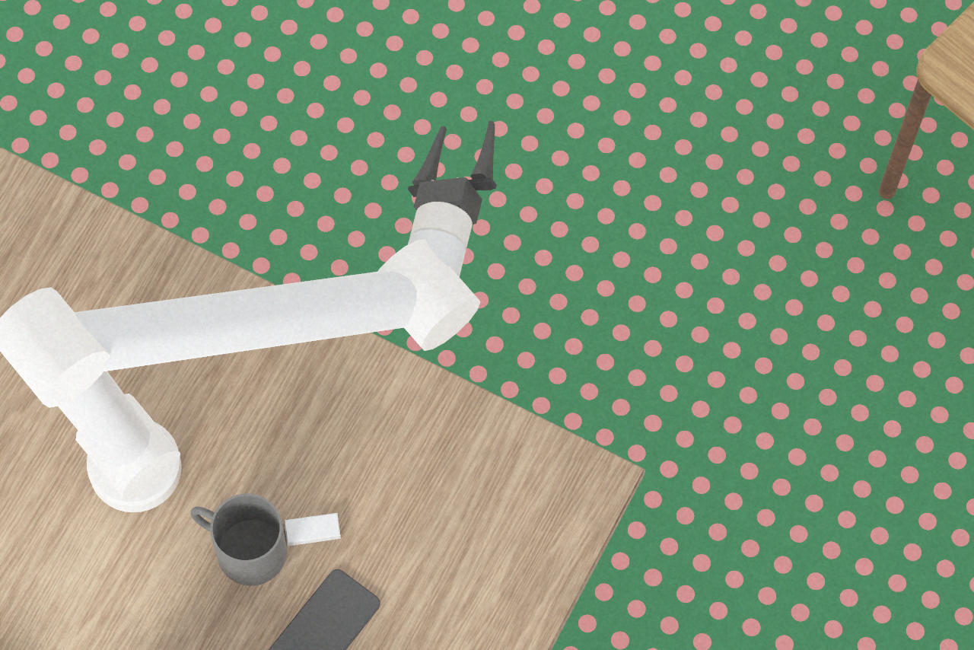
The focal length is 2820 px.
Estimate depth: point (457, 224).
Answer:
about 11.0 ft
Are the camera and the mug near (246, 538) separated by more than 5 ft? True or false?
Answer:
true
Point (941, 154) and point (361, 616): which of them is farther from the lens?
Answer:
point (941, 154)
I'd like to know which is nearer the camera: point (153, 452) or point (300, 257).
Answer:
point (153, 452)
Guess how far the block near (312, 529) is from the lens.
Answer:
about 11.6 ft
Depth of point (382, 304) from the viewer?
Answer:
about 10.7 ft
